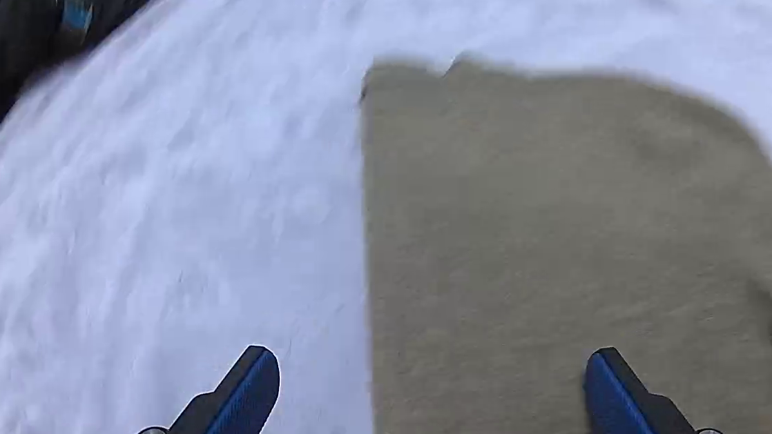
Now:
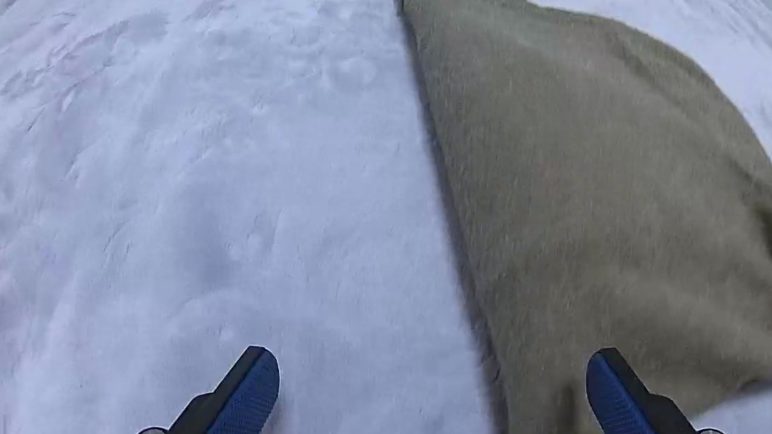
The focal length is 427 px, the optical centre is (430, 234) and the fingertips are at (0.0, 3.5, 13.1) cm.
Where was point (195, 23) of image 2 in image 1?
[169, 157]
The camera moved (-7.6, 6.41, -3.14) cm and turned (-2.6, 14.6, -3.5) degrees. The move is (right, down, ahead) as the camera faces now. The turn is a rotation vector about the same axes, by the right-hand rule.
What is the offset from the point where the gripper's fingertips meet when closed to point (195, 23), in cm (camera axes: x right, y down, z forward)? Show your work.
Match in image 1: (169, 157)
Lens distortion: large, but it has little effect on this depth
Corrected for the turn = (169, 157) rotated by (2.6, -14.6, 3.5) degrees = (-10, 93)
Shift in x = -10 - 195 = -205 px
Pixels from centre = -10 - 430 = -440 px
Depth = (focal length * move right - pixels from centre * move ahead) / shift = (427 * (-7.6) - (-440) * (-3.14)) / (-205) = (-3245.2 - 1381.6) / (-205) = -4626.8 / (-205) = 22.6 cm
Right of the camera ≈ -15.6 cm
Down from the camera ≈ -14.0 cm
Offset = (right, down, depth) - fingertips = (-15.6, -14.0, 22.6) - (0.0, 3.5, 13.1) = (-15.6, -17.5, 9.5) cm
Between the fingers? no
